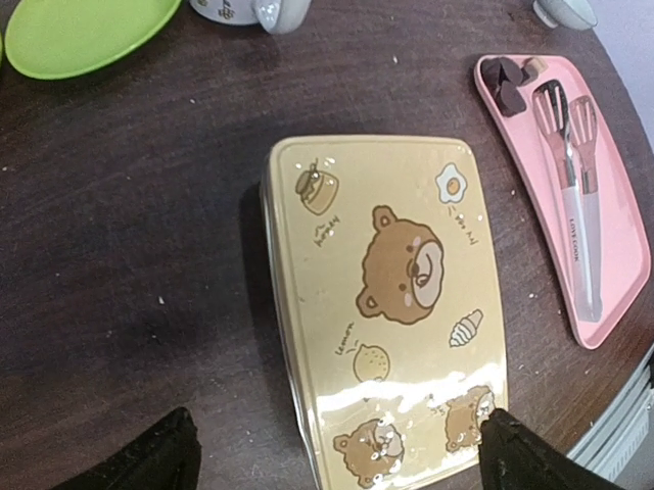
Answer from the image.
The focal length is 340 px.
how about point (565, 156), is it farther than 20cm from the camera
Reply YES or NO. YES
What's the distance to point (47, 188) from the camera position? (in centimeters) 16.4cm
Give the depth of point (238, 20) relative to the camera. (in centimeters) 20.3cm
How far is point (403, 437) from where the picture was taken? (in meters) 0.157m
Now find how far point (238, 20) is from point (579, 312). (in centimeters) 37.7cm
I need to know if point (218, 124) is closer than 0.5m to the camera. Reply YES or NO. YES
